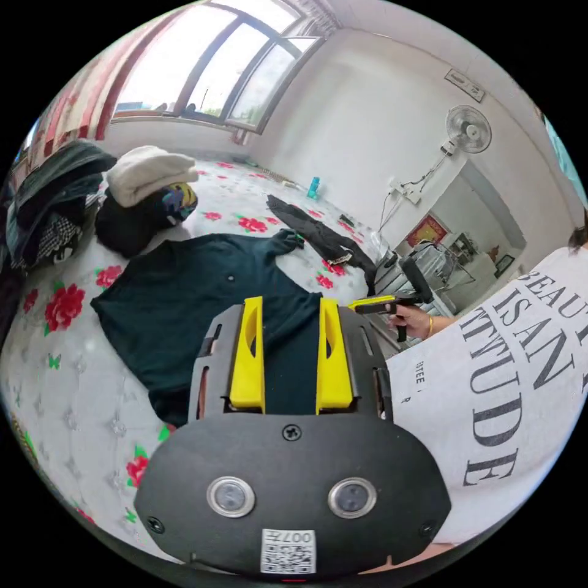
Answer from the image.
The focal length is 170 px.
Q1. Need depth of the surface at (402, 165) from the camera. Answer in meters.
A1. approx. 1.186 m

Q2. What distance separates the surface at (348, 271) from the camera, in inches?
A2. approx. 34.4 in

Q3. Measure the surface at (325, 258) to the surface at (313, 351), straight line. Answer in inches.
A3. approx. 20.9 in

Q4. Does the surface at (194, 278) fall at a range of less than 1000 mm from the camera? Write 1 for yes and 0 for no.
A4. 1

